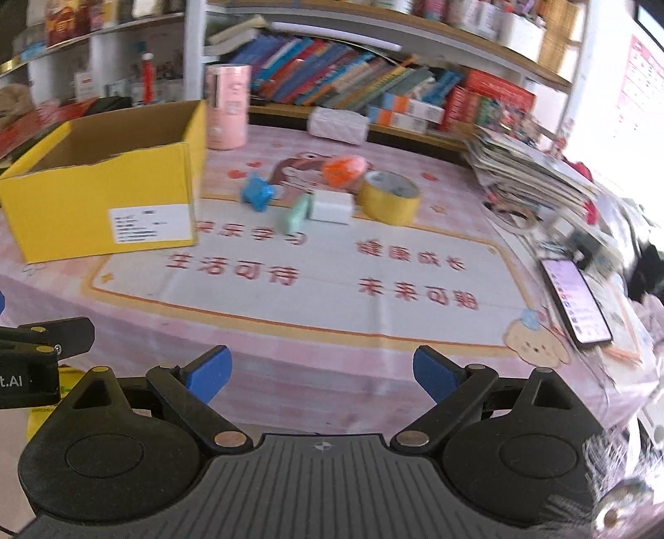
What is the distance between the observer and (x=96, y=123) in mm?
338

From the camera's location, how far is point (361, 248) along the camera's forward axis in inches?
13.83

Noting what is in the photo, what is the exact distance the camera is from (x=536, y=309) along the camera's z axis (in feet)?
1.036

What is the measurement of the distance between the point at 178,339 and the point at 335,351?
0.129 m

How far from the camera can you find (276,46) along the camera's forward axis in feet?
1.978

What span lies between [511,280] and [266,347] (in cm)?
31.6

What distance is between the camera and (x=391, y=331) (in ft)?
0.877

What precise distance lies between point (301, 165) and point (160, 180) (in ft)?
0.967

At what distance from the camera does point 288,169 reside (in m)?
0.485

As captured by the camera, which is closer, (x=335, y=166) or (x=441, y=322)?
(x=441, y=322)

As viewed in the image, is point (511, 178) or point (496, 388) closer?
point (496, 388)

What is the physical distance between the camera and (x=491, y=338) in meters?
0.274

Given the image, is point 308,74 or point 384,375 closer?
point 384,375

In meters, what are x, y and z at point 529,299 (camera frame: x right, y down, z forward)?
(0.263, 0.031, 0.327)

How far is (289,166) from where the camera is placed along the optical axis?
1.616 feet

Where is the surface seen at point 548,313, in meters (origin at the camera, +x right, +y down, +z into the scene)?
(0.286, 0.047, 0.312)

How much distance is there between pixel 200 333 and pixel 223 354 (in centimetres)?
13.4

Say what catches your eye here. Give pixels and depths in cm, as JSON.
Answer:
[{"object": "white tissue pack", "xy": [338, 125], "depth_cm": 58.6}, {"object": "white block", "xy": [332, 206], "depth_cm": 36.7}, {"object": "open yellow cardboard box", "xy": [104, 199], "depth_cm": 24.1}, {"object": "phone", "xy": [577, 301], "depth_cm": 31.0}, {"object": "pink canister", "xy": [227, 108], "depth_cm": 46.9}, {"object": "yellow tape roll", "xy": [389, 197], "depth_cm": 37.7}]
